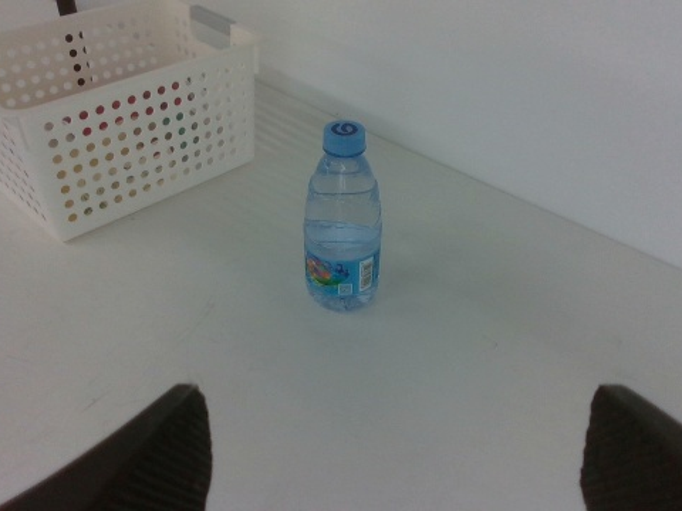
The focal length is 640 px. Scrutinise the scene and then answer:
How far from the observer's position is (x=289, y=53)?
34.03 inches

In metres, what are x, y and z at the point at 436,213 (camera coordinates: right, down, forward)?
(0.102, -0.045, 0.679)

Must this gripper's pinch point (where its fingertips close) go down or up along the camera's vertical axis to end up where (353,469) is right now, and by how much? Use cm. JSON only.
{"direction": "down", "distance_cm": 11.6}

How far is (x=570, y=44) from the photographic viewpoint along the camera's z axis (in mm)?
588

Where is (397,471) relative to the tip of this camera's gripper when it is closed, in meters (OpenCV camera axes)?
(0.027, 0.117, 0.324)

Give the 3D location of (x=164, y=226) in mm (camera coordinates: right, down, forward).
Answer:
(-178, -29, 657)

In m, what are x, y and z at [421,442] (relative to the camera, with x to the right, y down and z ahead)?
(0.058, 0.134, 0.460)

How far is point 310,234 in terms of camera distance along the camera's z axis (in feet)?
1.704

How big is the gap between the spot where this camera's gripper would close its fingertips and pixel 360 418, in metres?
0.370

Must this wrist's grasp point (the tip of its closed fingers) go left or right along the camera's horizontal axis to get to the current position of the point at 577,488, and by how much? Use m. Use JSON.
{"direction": "right", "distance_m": 0.148}

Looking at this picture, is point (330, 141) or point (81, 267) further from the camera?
point (81, 267)

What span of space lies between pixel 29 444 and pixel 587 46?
0.559m

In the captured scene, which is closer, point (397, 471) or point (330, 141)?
point (397, 471)

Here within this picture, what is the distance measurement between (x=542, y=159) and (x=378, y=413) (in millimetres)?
343

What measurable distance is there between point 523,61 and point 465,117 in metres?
0.099

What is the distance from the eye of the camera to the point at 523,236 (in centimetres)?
64.9

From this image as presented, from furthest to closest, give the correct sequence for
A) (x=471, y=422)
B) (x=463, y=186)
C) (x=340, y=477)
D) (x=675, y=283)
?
(x=463, y=186)
(x=675, y=283)
(x=471, y=422)
(x=340, y=477)

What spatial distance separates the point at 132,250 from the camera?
62.6 cm

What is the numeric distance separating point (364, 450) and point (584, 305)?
0.249m

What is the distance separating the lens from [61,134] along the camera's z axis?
21.46 inches

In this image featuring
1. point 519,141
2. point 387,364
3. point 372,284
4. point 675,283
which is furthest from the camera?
point 519,141

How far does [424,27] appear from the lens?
69.1 cm

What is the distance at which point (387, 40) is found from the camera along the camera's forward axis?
73.6 cm

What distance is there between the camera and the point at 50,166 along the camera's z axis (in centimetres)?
55.6

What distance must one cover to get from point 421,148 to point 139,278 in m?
0.369

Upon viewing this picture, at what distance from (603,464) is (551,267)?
527mm

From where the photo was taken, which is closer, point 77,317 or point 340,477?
point 340,477
